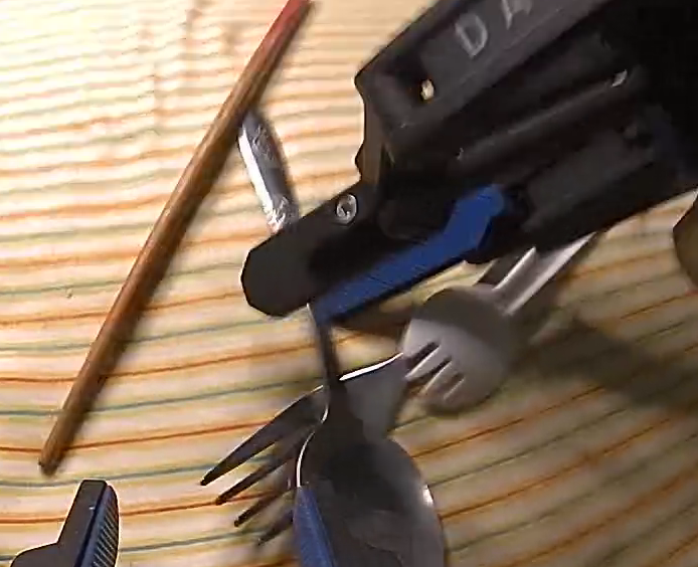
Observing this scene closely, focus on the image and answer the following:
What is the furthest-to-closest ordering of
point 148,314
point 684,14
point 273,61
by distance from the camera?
1. point 273,61
2. point 148,314
3. point 684,14

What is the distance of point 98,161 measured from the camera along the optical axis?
184 mm

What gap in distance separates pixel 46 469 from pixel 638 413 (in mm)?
172

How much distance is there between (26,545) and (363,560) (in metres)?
0.081

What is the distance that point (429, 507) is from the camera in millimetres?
147

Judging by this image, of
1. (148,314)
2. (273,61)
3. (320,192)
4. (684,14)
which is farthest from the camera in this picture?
(273,61)

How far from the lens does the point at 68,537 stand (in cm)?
8.6

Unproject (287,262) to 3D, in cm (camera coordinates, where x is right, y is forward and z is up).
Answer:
(-1.5, 14.6, 0.5)

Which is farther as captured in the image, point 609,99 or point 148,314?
point 148,314

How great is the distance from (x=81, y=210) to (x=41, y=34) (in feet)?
0.320

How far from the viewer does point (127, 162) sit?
186 mm

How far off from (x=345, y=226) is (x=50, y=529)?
96mm

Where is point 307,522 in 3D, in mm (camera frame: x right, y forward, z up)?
(-6, 103, -42)

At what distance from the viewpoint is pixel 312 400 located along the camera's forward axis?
0.158 metres

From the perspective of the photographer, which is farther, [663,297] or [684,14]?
[663,297]

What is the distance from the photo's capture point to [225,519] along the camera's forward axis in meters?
0.135

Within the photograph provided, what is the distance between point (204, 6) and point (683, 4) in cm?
20.8

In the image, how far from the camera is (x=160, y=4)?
23.6 centimetres

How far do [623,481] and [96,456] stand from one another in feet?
0.482

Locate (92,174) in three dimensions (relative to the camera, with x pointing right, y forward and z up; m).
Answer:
(-0.079, 0.181, 0.036)

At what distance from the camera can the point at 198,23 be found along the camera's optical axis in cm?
23.1

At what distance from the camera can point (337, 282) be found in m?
0.143

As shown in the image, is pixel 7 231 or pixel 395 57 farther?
pixel 7 231
